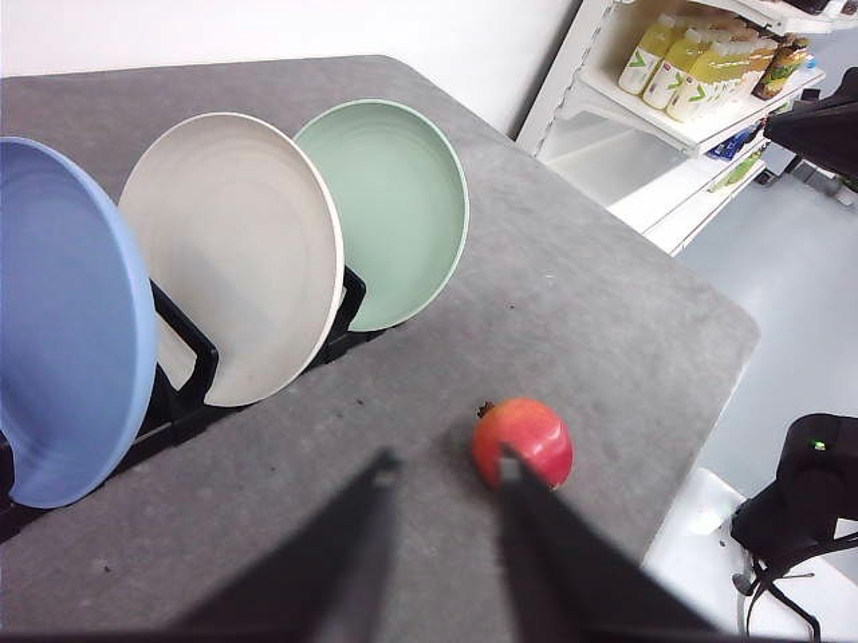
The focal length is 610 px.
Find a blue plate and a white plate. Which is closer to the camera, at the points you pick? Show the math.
Blue plate: at (78, 342), depth ≈ 34.3 cm
White plate: at (231, 213), depth ≈ 45.1 cm
Comparison: 34.3 < 45.1
Closer to the camera: blue plate
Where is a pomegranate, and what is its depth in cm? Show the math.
Position in the image: (519, 422)
Edges: (472, 442), (571, 442)
Size in the image = 571 - 472 = 99 px
Actual size ≈ 7.8 cm
Distance from the camera = focal length * actual size / size in the image = 610 * 7.8 / 99 = 48.1 cm
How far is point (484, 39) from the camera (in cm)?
134.6
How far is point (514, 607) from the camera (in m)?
0.104
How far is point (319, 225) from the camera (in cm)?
41.6
